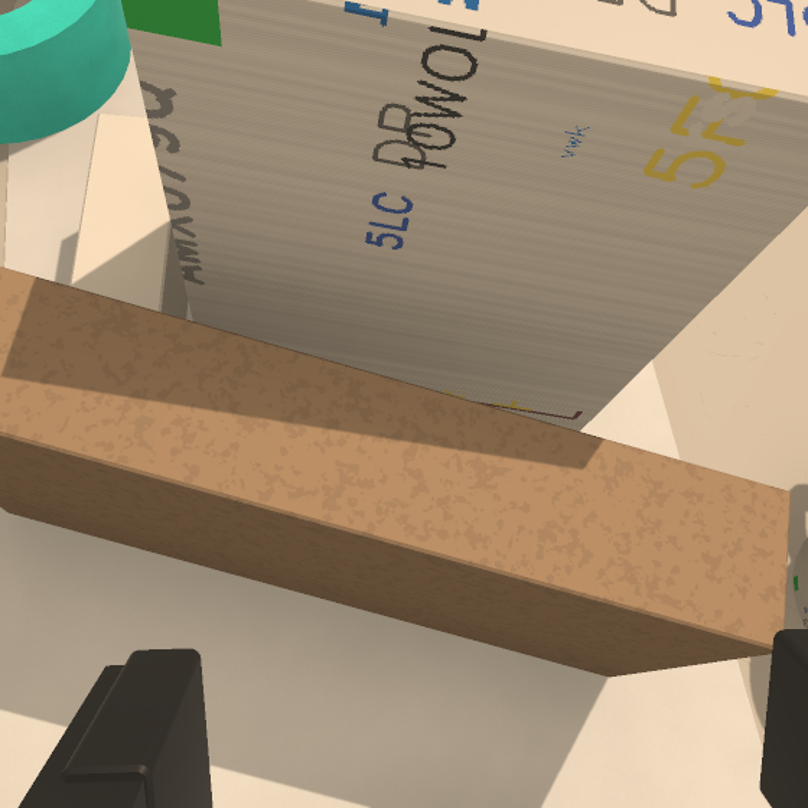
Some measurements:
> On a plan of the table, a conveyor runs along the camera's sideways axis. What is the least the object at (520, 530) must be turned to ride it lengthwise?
Approx. 14°.
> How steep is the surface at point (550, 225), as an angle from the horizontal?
Approx. 90°.
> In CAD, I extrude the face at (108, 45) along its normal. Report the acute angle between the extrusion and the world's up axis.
Approx. 90°.
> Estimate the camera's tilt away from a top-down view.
Approx. 23°.
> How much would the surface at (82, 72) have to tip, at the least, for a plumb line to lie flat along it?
Approx. 0°.
